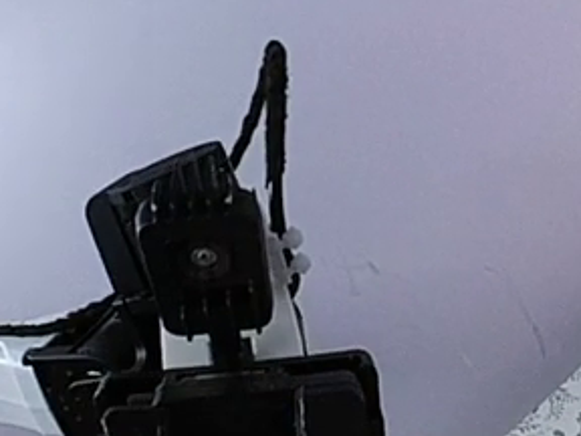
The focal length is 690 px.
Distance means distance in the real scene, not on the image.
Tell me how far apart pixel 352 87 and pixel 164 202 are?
49.3 centimetres

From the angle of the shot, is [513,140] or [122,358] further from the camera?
[513,140]

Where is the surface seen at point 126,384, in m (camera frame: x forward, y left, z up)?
(0.242, 0.060, -0.061)

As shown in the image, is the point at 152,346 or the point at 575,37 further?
the point at 575,37

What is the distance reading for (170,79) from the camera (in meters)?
0.648

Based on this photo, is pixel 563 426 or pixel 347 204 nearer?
pixel 563 426

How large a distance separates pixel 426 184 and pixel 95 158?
0.325 m

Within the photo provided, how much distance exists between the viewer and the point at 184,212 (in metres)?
0.187

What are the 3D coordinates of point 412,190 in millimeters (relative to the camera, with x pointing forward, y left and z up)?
(667, -119, 26)

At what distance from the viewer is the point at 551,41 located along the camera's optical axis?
662mm

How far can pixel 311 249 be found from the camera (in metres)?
0.668

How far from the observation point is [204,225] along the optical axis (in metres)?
0.188

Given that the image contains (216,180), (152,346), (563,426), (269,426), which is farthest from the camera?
(563,426)

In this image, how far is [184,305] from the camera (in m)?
0.206

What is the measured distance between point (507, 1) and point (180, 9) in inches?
13.08

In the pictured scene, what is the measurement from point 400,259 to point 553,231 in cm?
16.6

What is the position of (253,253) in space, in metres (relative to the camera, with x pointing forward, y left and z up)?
(0.196, 0.011, -0.010)

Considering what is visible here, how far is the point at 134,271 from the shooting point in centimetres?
31.0

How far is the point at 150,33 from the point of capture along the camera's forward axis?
0.643 meters

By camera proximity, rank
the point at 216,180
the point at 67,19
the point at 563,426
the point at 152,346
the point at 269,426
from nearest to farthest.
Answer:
1. the point at 216,180
2. the point at 269,426
3. the point at 152,346
4. the point at 563,426
5. the point at 67,19

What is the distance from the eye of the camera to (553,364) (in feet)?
2.264

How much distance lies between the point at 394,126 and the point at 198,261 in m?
0.493

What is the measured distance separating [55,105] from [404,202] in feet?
1.169
